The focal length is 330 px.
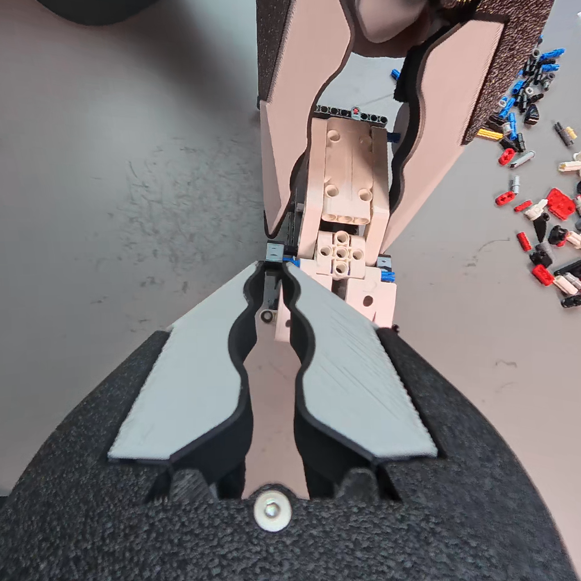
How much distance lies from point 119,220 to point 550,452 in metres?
0.345

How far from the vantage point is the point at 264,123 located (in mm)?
144

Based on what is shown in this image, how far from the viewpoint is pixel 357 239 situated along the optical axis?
6.53 inches

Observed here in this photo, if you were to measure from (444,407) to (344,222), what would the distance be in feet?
0.348

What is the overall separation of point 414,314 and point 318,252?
122 mm

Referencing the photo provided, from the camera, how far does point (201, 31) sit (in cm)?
27.1

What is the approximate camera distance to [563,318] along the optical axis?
0.876 feet

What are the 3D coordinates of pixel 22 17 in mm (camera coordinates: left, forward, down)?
(204, 247, -207)

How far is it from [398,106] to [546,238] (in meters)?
0.164

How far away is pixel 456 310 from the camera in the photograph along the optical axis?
254mm

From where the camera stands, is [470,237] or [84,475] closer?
[84,475]

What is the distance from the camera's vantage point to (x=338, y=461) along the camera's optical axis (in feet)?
0.225

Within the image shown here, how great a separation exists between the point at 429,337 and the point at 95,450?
0.230 m

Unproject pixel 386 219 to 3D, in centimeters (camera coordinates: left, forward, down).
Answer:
(-4.5, 16.1, -3.3)

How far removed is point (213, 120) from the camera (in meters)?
0.256

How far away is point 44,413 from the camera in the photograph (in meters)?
0.192

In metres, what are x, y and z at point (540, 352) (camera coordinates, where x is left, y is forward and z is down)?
(-0.188, 0.257, 0.048)

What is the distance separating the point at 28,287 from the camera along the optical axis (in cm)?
20.6
